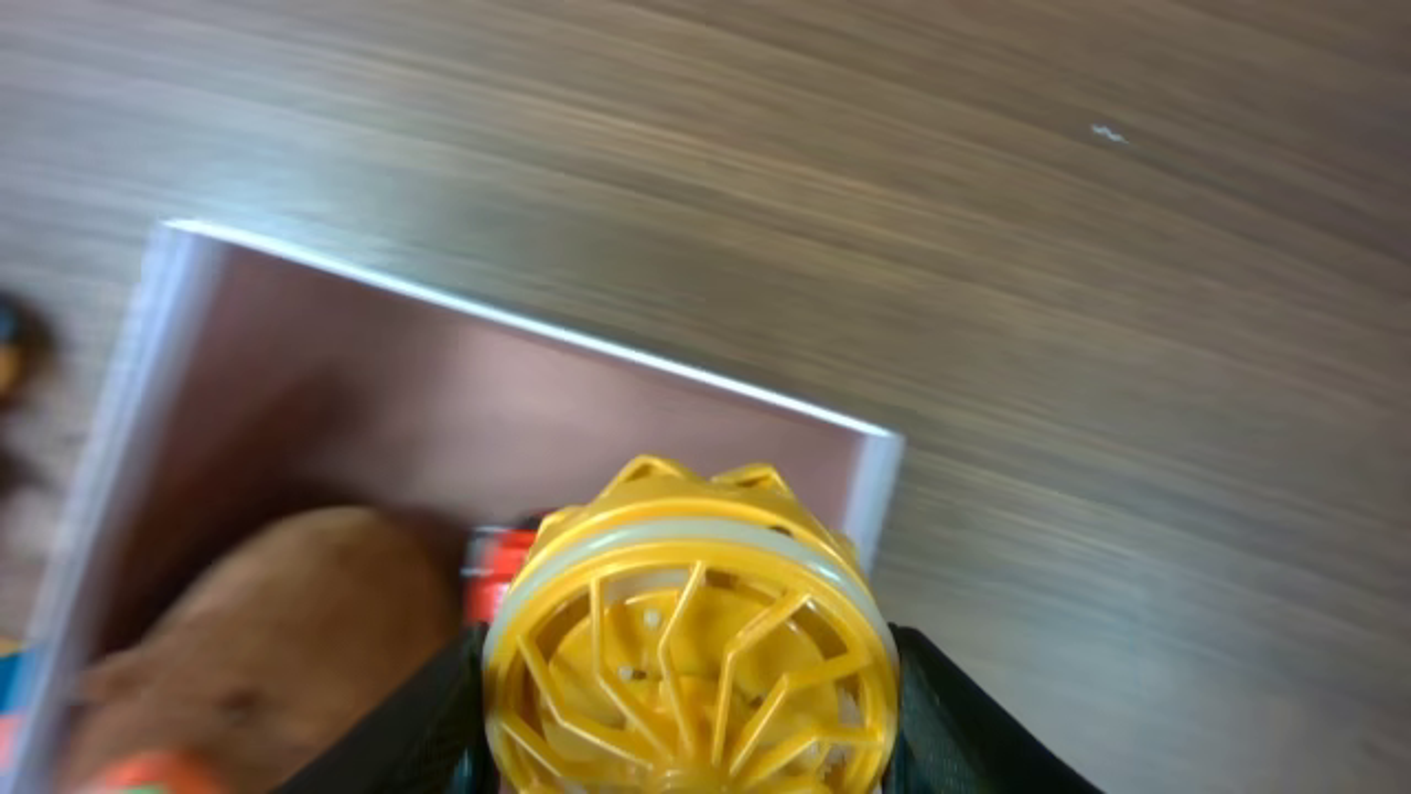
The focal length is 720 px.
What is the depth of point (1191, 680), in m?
0.272
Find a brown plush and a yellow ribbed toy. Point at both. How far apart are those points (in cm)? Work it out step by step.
Brown plush: at (316, 616), depth ≈ 20.0 cm
Yellow ribbed toy: at (693, 651), depth ≈ 8.1 cm
Difference across the image ≈ 11.2 cm
Depth difference = 20.0 - 8.1 = 11.9 cm
Distance = √(difference across the image² + depth difference²) = √(11.2² + 11.9²) = 16.3 cm
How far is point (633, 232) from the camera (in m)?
0.274
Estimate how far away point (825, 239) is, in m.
0.275
